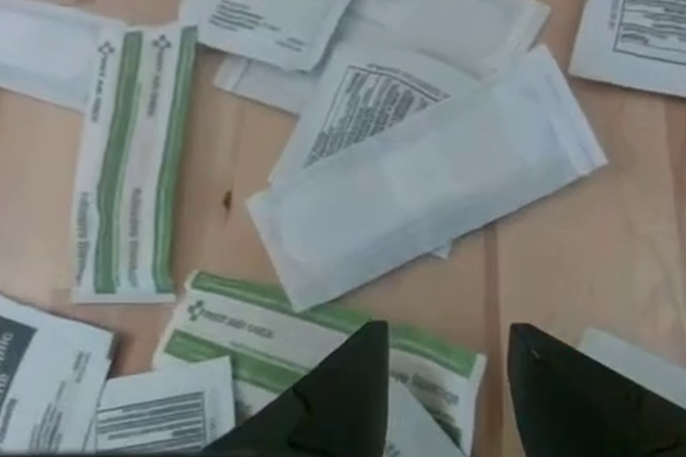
In the image seen by the wrist camera, must the arm shift upward or downward to aim at the plain white packet near (15, 43)? Up
In a straight line, how far is the narrow white-and-green strip packet near (137, 112) from the fingertips? 12.0 cm
Compute the lateral displacement of the plain white packet near (15, 43) from the center of the fingertips. 14.0 cm to the left
What's the approach distance from the fingertips to the plain white packet near (15, 43)? 9.1 cm
